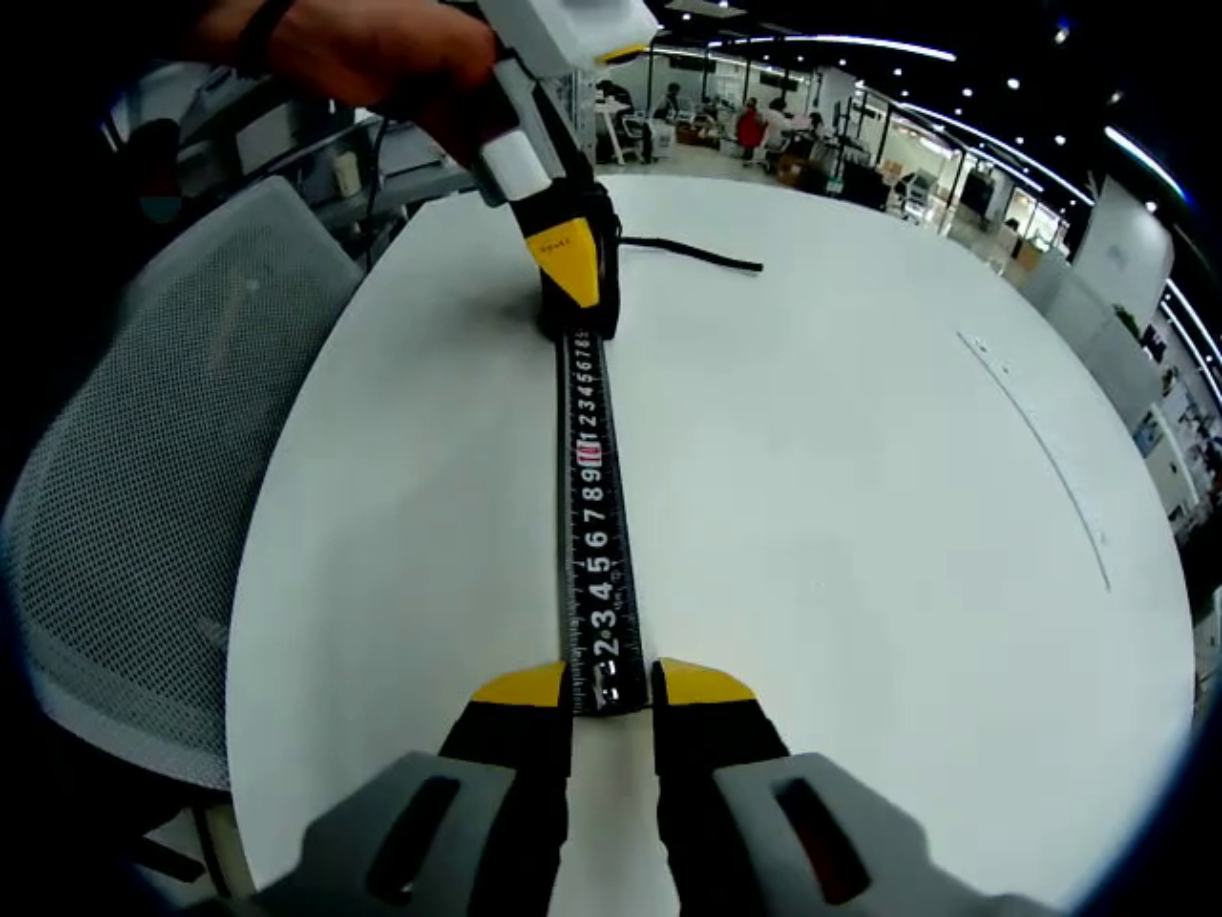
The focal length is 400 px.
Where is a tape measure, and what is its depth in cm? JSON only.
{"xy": [608, 669], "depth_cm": 11.4}
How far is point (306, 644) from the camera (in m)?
0.121
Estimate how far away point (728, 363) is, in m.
0.224
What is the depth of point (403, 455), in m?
0.180
